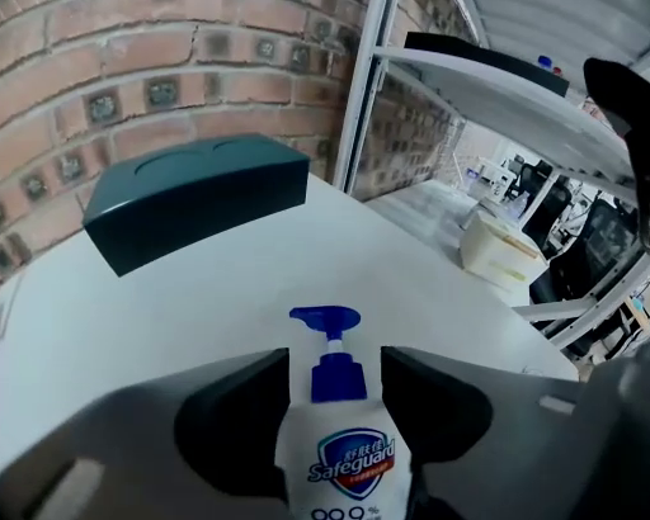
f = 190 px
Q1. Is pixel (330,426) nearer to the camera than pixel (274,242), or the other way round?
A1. pixel (330,426)

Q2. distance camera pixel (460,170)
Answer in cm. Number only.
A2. 90.3

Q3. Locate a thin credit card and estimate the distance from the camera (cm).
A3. thin credit card not found

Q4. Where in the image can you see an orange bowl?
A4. orange bowl not visible

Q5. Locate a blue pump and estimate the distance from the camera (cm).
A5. (326,317), 11.9 centimeters

